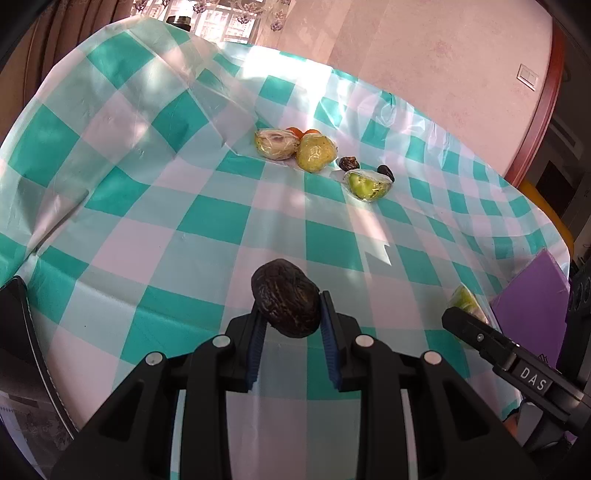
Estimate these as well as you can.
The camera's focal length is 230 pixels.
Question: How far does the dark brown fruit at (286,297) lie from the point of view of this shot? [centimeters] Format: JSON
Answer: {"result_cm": 9.6}

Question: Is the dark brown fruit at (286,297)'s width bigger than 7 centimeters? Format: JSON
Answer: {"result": false}

